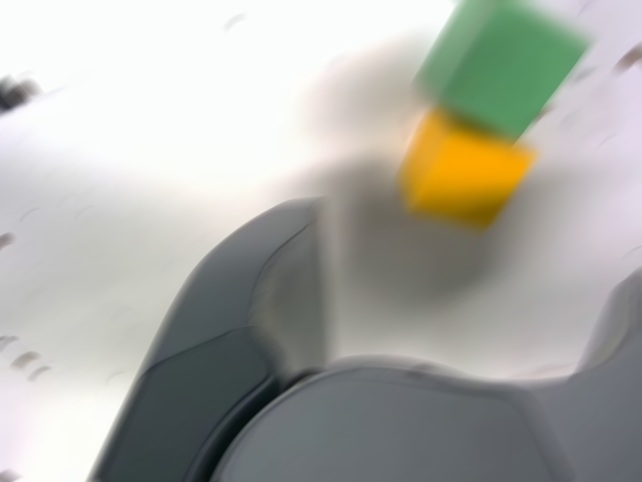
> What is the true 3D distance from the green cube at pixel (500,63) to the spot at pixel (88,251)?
I'd say 9.7 inches.
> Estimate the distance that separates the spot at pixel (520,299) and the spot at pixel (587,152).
They're about 4.2 inches apart.
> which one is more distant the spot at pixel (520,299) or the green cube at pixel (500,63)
The spot at pixel (520,299), by depth.
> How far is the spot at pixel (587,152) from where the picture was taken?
Close to 8.1 inches.
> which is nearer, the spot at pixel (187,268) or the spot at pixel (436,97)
The spot at pixel (436,97), by the look of it.
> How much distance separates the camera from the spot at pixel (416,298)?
The spot at pixel (416,298) sits about 10.4 inches away.
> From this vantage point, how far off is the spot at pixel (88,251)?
Roughly 9.7 inches.
